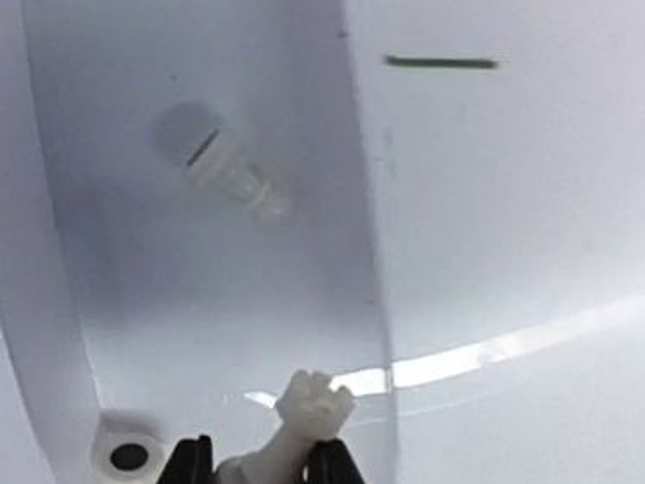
Distance of the spot at pixel column 121, row 9 from the lens? Round it. Don't use digits.
Answer: twelve centimetres
How far into the scene is the spot at pixel column 502, row 452, counting from the camera? Round it. Don't use digits.
Answer: fifteen centimetres
What distance is the spot at pixel column 199, row 360 from the camera at? Round it. Don't use digits.
Answer: fifteen centimetres
